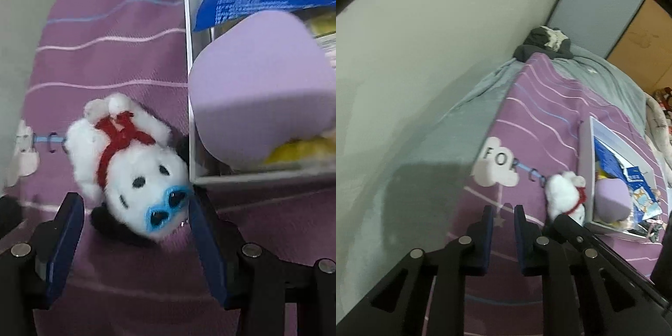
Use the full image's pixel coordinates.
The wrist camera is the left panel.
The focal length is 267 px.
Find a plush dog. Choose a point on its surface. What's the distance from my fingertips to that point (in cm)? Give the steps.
Where the fingertips would meet: at (137, 202), depth ≈ 12.9 cm
Plush dog: at (130, 172), depth ≈ 12.0 cm
Ahead = object depth − fingertip depth = 12.0 − 12.9 = -0.9 cm
Right of the fingertips ≈ -0.4 cm
Down from the fingertips ≈ -1.7 cm
Distance = √(ahead² + right² + down²) = √((-0.9)² + (-0.4)² + (-1.7)²) = 2.0 cm
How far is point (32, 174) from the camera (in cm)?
17.3
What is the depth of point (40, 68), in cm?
21.0
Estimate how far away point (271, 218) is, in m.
0.11
